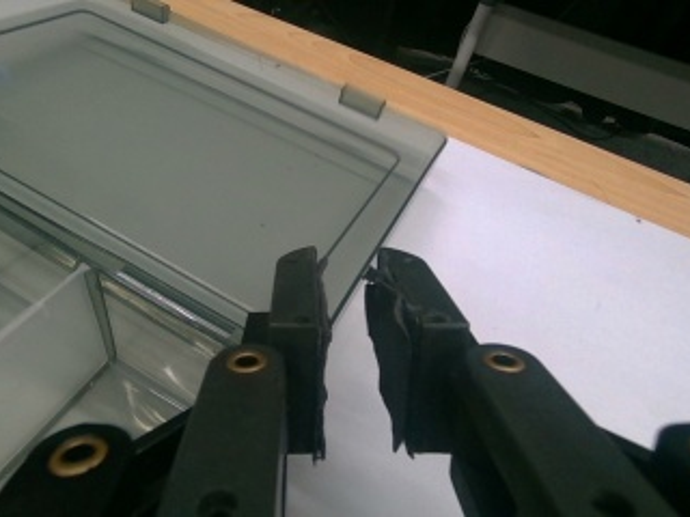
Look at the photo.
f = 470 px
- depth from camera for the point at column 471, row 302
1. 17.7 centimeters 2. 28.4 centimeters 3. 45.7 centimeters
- 1
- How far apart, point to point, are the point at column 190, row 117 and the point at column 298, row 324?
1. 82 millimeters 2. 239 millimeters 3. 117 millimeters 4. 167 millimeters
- 4
